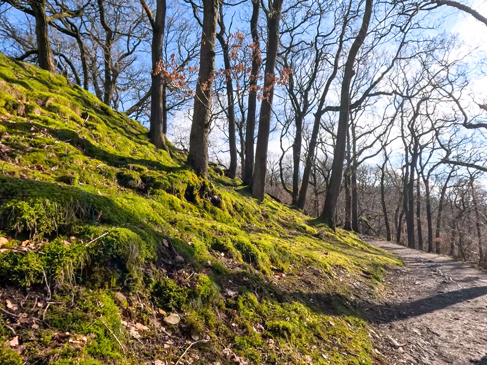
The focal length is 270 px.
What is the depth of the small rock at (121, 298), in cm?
249.6
